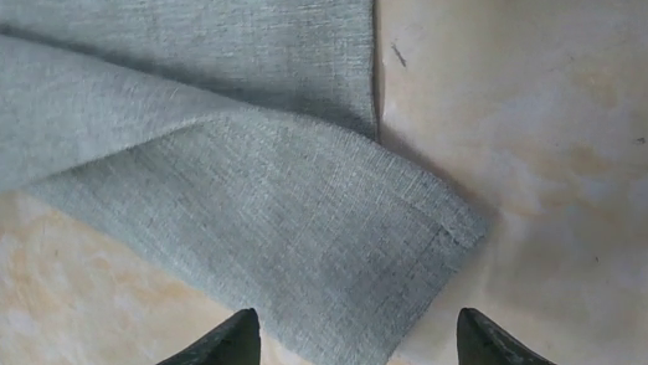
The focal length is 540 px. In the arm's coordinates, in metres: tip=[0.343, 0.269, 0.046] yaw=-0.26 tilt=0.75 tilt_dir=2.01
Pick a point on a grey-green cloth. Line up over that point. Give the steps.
Grey-green cloth: at (129, 78)
Where the gripper would land: (393, 293)
Offset right in the image ≈ -0.105 m
Offset up in the image ≈ 0.062 m
Image right, in the arm's axes = (cos(yaw), sin(yaw)) = (cos(-0.26), sin(-0.26)) = (0.966, -0.257)
Image up, in the arm's axes = (-sin(yaw), cos(yaw)) = (0.257, 0.966)
Move = offset right * image right + offset up * image up = -0.105 * (0.966, -0.257) + 0.062 * (0.257, 0.966) = (-0.085, 0.087) m
New position = tip + move = (0.343, 0.269) + (-0.085, 0.087) = (0.258, 0.356) m
Length of the move = sqrt((-0.085)^2 + 0.087^2) = 0.122 m
Already lined up (within 0.02 m)? 0.122 >= 0.02, so no
